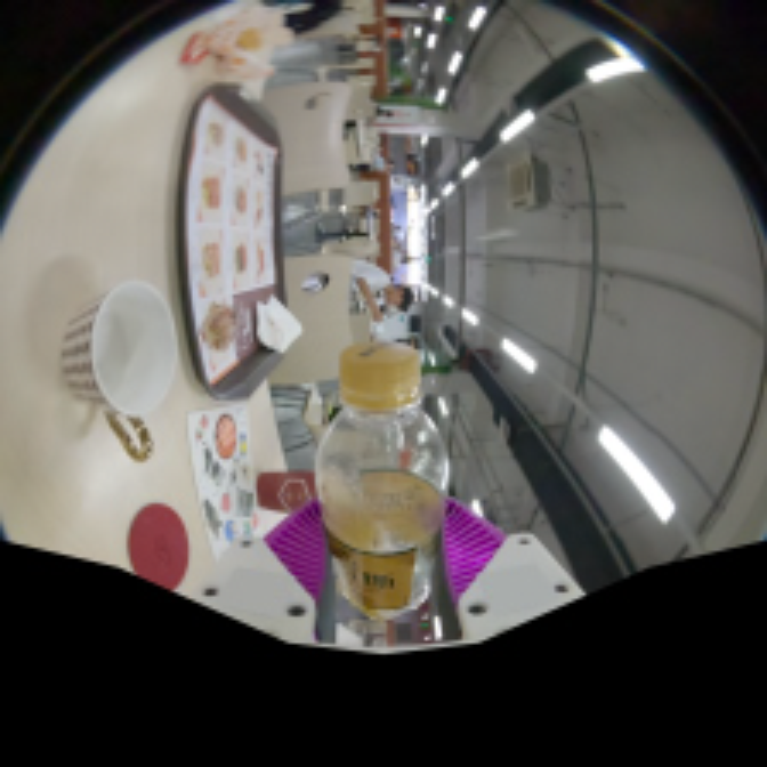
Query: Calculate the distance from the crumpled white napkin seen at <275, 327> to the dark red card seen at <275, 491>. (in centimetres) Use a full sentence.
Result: A straight line from the crumpled white napkin seen at <275, 327> to the dark red card seen at <275, 491> would be 25.6 cm long.
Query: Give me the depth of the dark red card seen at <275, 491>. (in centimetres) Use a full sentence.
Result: From the viewpoint of this photo, the dark red card seen at <275, 491> is 40.6 cm away.
